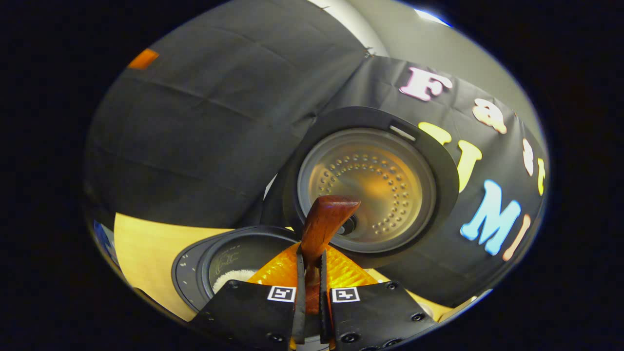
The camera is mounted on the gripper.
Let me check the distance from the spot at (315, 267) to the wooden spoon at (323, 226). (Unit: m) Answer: 0.050
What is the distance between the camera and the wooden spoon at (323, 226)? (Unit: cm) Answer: 9.7
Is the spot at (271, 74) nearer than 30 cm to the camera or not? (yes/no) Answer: No
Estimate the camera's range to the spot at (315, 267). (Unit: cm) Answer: 11.0
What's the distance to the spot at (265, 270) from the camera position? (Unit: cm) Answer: 8.6
